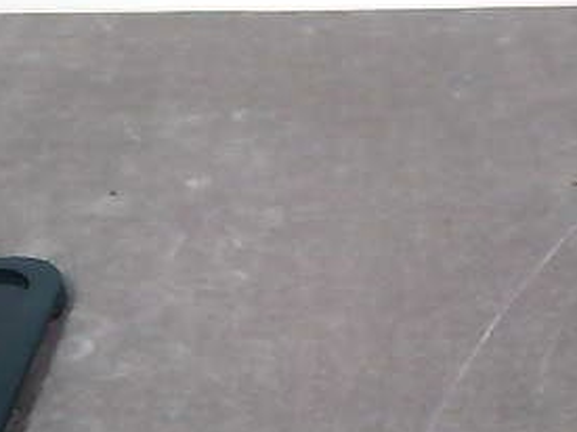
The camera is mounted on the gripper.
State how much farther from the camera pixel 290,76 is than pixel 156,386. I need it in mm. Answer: 253 millimetres
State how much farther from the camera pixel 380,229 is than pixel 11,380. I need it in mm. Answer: 93 millimetres
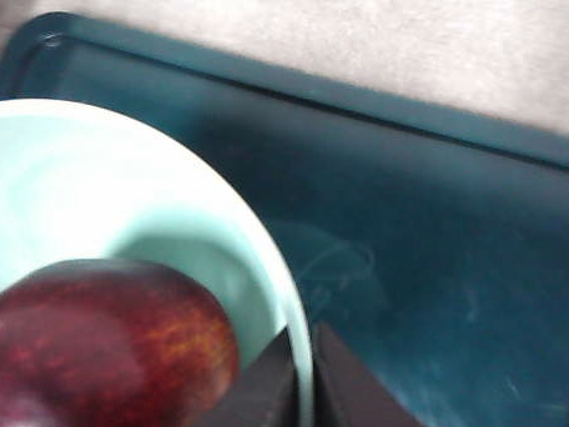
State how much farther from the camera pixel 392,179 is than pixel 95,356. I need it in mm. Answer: 92 millimetres
